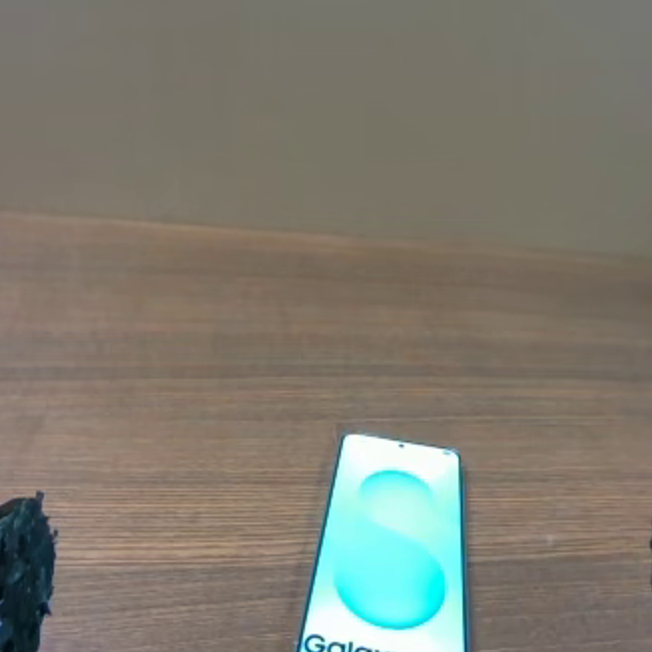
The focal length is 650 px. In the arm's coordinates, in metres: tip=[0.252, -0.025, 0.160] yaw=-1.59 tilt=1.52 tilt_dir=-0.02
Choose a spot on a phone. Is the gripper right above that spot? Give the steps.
Phone: pixel (385, 617)
Spot straight below the gripper: below the picture
Error right in the picture ~ 0.034 m
Error up in the picture ~ 0.111 m
Picture right, in the arm's axes = (cos(yaw), sin(yaw)) = (cos(-1.59), sin(-1.59)) = (-0.019, -1.000)
Picture up, in the arm's axes = (-sin(yaw), cos(yaw)) = (1.000, -0.019)
Move = error right * picture right + error up * picture up = 0.034 * (-0.019, -1.000) + 0.111 * (1.000, -0.019) = (0.110, -0.036) m
Target = tip + move = (0.252, -0.025) + (0.110, -0.036) = (0.362, -0.061) m
Distance to move = sqrt(0.110**2 + (-0.036)**2) = 0.116 m
Lined up (within 0.02 m)? 0.116 >= 0.02, so no
